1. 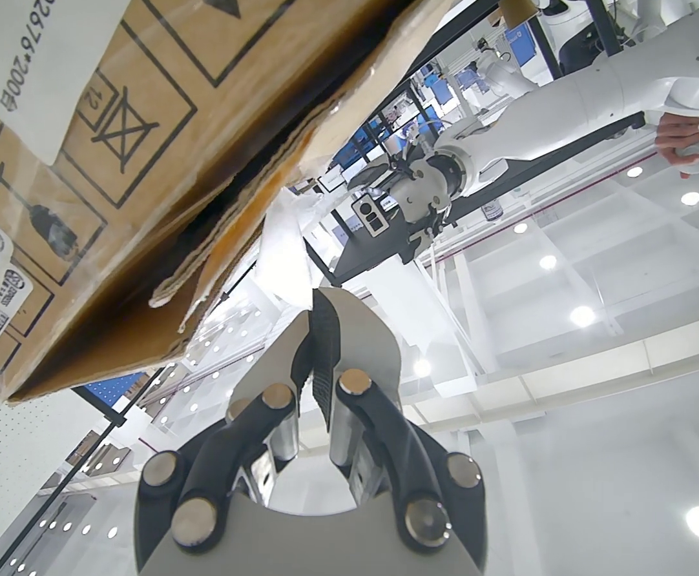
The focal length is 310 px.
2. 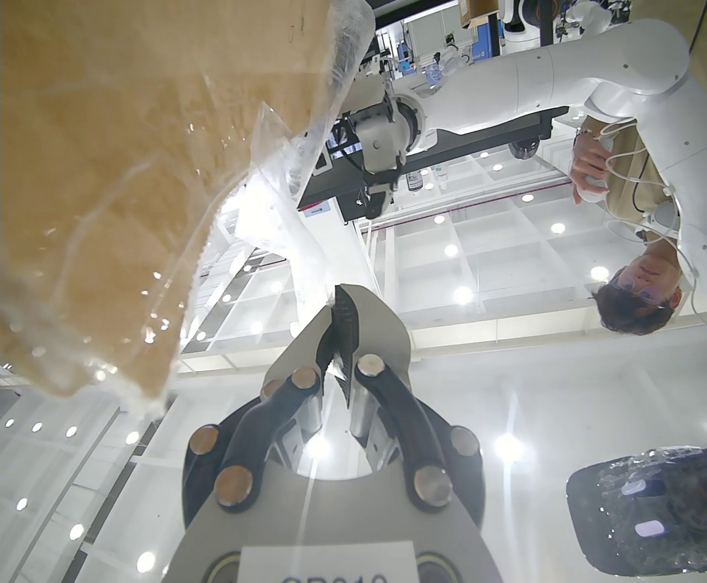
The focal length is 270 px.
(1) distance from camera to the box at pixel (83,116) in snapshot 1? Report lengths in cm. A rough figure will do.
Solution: 6 cm
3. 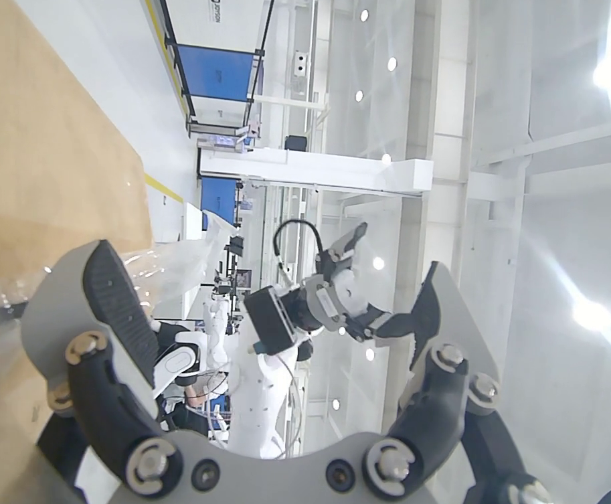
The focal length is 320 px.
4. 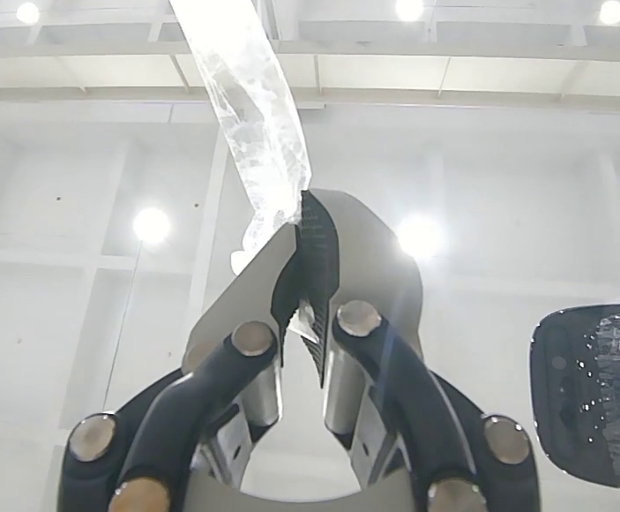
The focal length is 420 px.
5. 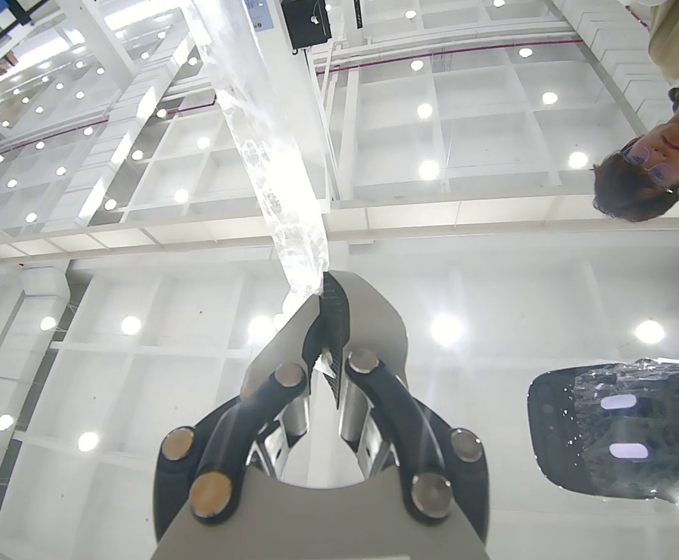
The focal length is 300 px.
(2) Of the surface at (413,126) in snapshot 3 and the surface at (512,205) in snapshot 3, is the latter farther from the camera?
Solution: nope
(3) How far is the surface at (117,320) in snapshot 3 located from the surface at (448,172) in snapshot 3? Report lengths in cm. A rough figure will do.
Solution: 589 cm
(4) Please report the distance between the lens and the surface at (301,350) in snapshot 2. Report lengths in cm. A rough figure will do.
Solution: 10 cm
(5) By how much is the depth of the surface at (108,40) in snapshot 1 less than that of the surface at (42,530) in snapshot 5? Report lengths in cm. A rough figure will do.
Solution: 323 cm
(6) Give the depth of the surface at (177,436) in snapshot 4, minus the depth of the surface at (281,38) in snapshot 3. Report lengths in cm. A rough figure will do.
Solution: -616 cm
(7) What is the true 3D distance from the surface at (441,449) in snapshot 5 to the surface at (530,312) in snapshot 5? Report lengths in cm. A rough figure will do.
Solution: 373 cm
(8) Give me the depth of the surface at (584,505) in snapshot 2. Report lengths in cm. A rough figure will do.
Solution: 36 cm
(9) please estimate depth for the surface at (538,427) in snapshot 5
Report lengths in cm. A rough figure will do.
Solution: 37 cm
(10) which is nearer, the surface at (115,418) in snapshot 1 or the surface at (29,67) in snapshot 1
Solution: the surface at (29,67) in snapshot 1
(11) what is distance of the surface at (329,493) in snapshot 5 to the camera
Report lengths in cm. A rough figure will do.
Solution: 6 cm
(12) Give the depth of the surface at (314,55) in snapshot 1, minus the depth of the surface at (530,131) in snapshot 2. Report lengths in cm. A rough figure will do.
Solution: -53 cm
